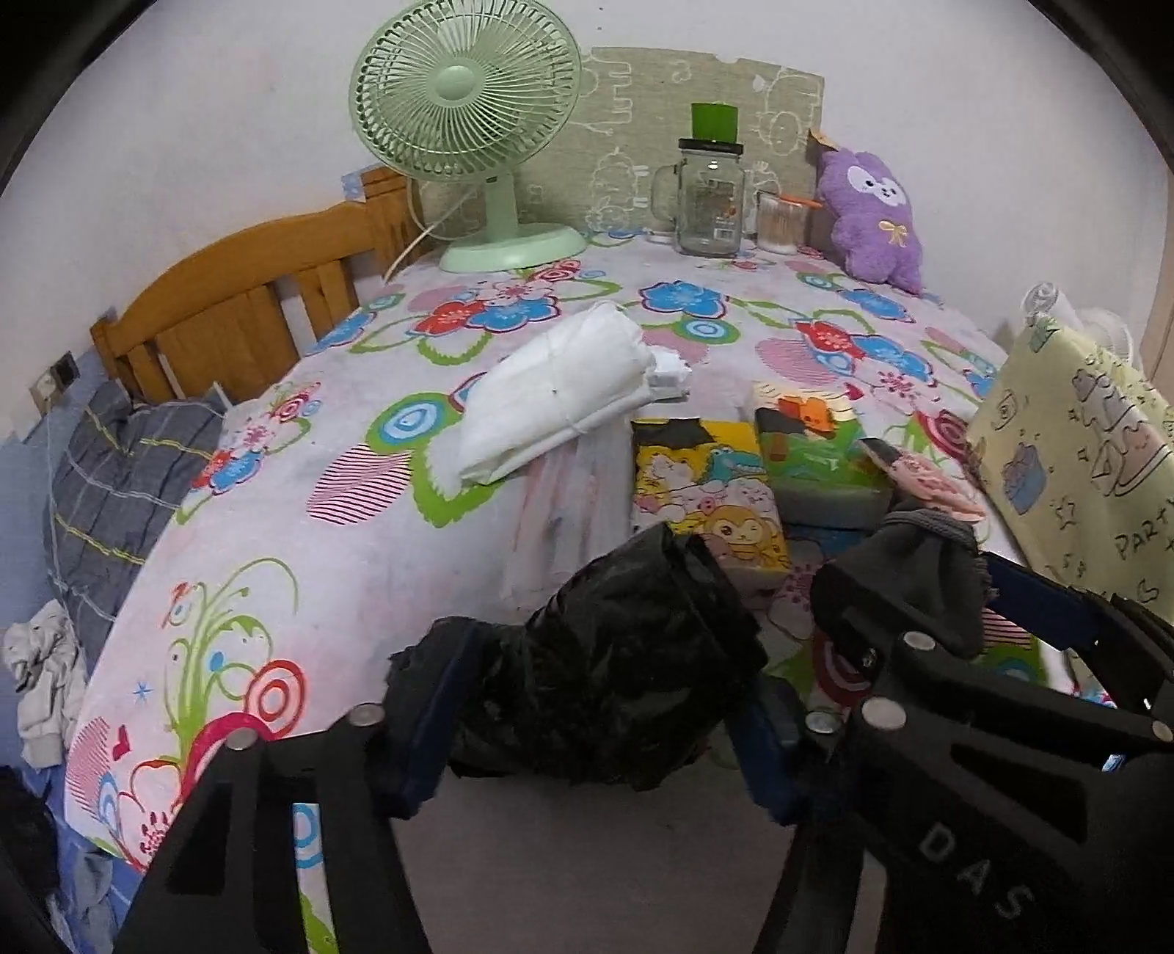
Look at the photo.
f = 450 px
(1) In the picture, if the cotton-swab jar slid a little to the left, would the sideways gap between the cotton-swab jar and the green desk fan widen?
Solution: no
(2) If a robot misplaced the purple plush onto the green desk fan's location, which direction in the image fixes it, right or left?
Solution: right
(3) To centre the cotton-swab jar by extending the frame, which side should I extend, left or right?
Solution: right
(4) Were the two exactly the same model, which would appear bigger in this gripper's view, the green desk fan or the cotton-swab jar?
Solution: the green desk fan
(5) If the camera wanted to lean toward the purple plush, which way would it lean, left or right?
Solution: right
